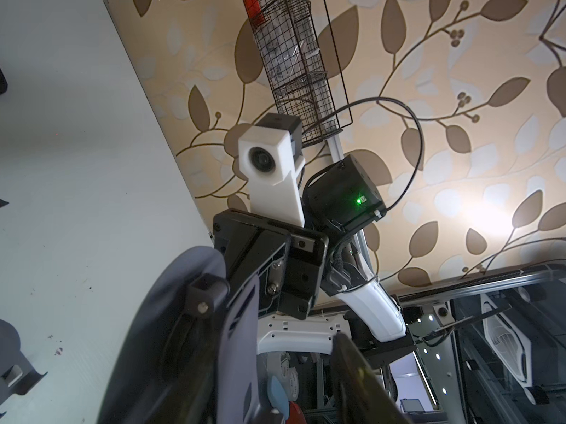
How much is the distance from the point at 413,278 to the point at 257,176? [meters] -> 0.724 meters
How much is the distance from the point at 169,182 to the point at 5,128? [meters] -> 0.287 meters
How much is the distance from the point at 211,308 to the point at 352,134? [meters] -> 0.609 meters
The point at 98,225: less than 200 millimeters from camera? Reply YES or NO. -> NO
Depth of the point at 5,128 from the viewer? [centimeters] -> That's 29.6 centimeters.
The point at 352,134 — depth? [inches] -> The depth is 24.6 inches.
